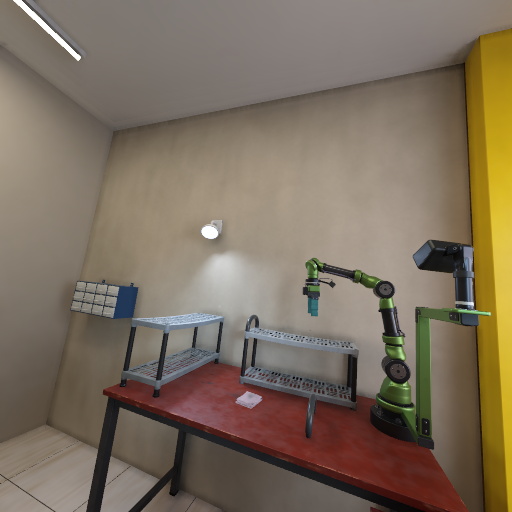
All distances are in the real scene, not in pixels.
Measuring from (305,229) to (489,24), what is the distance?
130.0 centimetres

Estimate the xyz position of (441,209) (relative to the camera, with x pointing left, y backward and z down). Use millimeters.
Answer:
(-966, -1181, -242)

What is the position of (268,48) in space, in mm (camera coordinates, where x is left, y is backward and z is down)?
(-72, -1315, -1203)

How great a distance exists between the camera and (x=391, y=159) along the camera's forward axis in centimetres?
131.0

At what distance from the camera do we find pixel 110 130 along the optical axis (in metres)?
2.18

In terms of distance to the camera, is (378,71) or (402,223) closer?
(402,223)

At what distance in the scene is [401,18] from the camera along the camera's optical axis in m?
1.11

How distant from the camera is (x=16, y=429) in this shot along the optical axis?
5.355ft

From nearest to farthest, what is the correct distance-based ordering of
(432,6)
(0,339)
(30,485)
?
(432,6) → (30,485) → (0,339)

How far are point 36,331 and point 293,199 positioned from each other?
6.999 ft

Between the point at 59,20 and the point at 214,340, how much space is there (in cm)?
207.1

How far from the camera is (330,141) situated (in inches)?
57.22

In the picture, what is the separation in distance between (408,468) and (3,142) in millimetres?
2654

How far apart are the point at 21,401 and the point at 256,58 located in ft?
9.34

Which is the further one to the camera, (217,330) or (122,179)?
(122,179)

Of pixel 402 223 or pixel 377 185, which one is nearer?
pixel 402 223

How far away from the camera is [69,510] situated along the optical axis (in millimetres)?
1167

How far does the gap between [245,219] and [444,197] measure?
3.676 feet

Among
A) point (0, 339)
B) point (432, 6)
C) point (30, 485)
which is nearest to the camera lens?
point (432, 6)

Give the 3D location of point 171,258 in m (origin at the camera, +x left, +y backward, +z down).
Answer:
(0.632, -1.696, 0.019)

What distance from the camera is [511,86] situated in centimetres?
105.7

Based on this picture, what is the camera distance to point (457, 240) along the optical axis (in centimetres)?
113.4

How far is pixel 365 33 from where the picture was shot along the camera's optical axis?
1.19 metres
